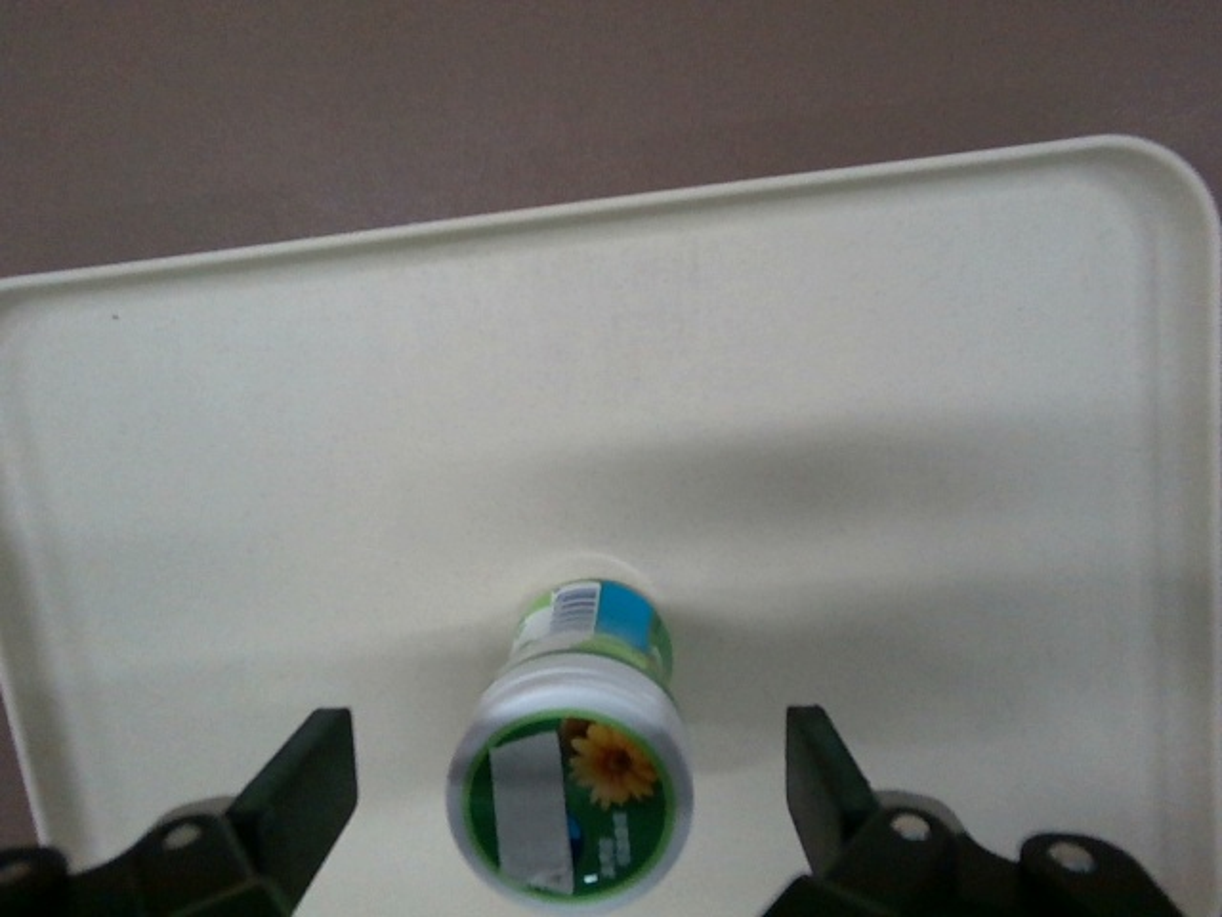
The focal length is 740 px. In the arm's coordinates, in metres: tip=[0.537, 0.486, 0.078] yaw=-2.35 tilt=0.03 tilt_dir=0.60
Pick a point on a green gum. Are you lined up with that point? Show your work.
Green gum: pixel (569, 786)
Where the gripper would land: (574, 709)
Gap right in the picture: about -0.002 m
Gap up in the picture: about -0.017 m
Picture right, in the arm's axes = (cos(yaw), sin(yaw)) = (cos(-2.35), sin(-2.35)) = (-0.703, -0.711)
Picture up, in the arm's axes = (-sin(yaw), cos(yaw)) = (0.711, -0.703)
Move = gap right * picture right + gap up * picture up = -0.002 * (-0.703, -0.711) + (-0.017) * (0.711, -0.703) = (-0.011, 0.013) m
Target = tip + move = (0.537, 0.486) + (-0.011, 0.013) = (0.526, 0.499) m
Length of the move = sqrt((-0.011)^2 + 0.013^2) = 0.017 m
Lined up (within 0.02 m)? 0.017 < 0.02, so yes
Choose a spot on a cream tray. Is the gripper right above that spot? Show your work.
Cream tray: pixel (804, 381)
Where the gripper would land: (574, 709)
Gap right in the picture: about 0.065 m
Gap up in the picture: about 0.066 m
Picture right, in the arm's axes = (cos(yaw), sin(yaw)) = (cos(-2.35), sin(-2.35)) = (-0.703, -0.711)
Picture up, in the arm's axes = (-sin(yaw), cos(yaw)) = (0.711, -0.703)
Move = gap right * picture right + gap up * picture up = 0.065 * (-0.703, -0.711) + 0.066 * (0.711, -0.703) = (0.001, -0.093) m
Target = tip + move = (0.537, 0.486) + (0.001, -0.093) = (0.538, 0.393) m
Length of the move = sqrt(0.001^2 + (-0.093)^2) = 0.093 m
Lined up (within 0.02 m)? 0.093 >= 0.02, so no
